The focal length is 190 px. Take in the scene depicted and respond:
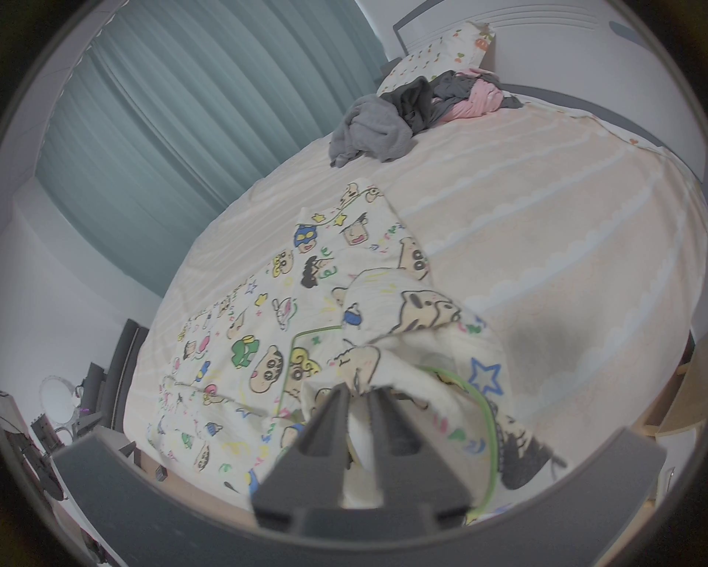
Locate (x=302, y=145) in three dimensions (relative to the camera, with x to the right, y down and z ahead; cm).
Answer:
(-38.5, -103.1, 121.0)

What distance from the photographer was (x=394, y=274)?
151mm

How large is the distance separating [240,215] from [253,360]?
28.36 inches

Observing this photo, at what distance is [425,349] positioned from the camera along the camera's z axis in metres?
0.112

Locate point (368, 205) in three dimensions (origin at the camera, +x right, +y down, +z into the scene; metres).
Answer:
(0.020, -0.110, 0.255)

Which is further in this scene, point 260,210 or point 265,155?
point 265,155

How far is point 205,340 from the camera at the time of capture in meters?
0.284

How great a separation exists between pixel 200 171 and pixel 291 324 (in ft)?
5.596

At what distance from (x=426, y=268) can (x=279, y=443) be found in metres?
0.189

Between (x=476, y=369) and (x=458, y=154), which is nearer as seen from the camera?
(x=476, y=369)

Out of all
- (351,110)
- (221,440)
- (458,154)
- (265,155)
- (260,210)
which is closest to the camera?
(221,440)

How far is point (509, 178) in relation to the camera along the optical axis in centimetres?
17.5

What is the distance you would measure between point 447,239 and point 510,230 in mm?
64

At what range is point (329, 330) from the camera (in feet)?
0.522

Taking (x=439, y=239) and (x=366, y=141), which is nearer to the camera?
(x=439, y=239)

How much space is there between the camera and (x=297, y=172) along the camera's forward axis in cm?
63.8

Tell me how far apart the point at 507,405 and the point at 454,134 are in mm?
438

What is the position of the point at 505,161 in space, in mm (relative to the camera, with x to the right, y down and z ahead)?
(212, -170, 194)

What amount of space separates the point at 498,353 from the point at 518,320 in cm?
3.0

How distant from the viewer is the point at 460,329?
0.108 metres

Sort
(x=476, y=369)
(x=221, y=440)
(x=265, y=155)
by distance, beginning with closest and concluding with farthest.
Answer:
(x=476, y=369) → (x=221, y=440) → (x=265, y=155)

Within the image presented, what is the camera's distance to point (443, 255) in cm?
16.9

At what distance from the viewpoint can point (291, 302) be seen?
0.742 feet
